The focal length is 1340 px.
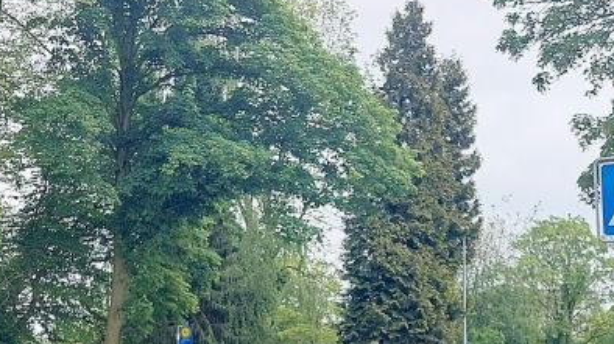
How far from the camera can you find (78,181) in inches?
1377

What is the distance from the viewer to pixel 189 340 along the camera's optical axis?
3946cm

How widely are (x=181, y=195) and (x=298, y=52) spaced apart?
5.20 metres

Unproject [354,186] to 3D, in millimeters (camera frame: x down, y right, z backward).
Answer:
(389, 1325, -37463)

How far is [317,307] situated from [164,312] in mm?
25361

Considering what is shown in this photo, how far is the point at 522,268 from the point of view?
255 ft

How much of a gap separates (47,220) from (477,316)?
3836 cm

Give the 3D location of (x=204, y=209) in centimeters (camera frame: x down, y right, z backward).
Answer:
(104, -284, -3745)

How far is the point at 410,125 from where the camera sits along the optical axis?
6687cm

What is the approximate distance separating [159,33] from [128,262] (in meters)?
6.47

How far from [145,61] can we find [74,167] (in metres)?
5.16

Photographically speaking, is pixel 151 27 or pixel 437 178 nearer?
pixel 151 27

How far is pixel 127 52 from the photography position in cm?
3871

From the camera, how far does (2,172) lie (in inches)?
1424

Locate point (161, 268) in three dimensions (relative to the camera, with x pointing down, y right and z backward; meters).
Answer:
(2.70, -4.08, -37.73)

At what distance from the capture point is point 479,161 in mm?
69164

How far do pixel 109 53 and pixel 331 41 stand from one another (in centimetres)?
1668

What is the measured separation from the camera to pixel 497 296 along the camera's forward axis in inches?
2856

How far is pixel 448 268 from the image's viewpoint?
65170 millimetres
